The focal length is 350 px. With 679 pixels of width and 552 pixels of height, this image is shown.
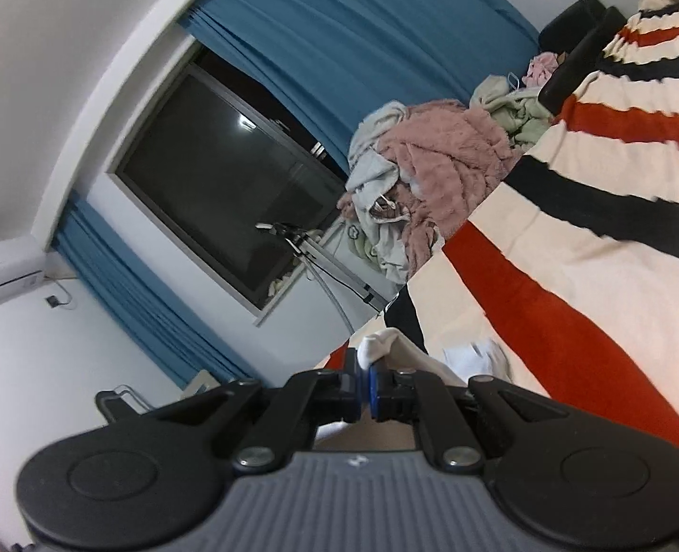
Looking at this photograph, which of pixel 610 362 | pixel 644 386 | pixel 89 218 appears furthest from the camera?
pixel 89 218

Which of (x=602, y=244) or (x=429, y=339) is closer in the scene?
(x=602, y=244)

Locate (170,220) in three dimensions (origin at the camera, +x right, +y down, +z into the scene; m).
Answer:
(-1.086, -0.352, 2.060)

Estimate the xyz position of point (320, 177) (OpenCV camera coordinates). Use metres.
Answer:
(-0.111, -0.560, 1.948)

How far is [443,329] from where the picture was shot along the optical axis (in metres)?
0.534

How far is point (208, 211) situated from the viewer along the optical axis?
80.35 inches

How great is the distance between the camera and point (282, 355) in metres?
2.103

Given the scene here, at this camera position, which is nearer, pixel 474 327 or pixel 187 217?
pixel 474 327

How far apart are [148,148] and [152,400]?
158.4 centimetres

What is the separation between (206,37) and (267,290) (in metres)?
1.592

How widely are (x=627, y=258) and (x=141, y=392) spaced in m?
2.269

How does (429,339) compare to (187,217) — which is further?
(187,217)

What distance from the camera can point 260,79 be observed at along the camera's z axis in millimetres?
1658

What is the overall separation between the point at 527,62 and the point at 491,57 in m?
0.234

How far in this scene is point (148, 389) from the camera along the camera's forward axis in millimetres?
1870

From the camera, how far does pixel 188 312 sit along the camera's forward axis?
2.055 m

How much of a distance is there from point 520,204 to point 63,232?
2.692m

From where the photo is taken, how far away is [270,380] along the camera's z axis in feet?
7.011

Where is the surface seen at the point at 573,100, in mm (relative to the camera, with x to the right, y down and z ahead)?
(509, -388, 576)

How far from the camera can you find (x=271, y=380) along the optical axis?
213.9 cm

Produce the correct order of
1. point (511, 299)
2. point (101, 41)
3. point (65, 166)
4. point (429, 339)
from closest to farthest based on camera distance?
1. point (511, 299)
2. point (429, 339)
3. point (101, 41)
4. point (65, 166)

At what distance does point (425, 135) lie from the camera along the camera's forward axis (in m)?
1.203

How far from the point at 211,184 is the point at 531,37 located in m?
2.119
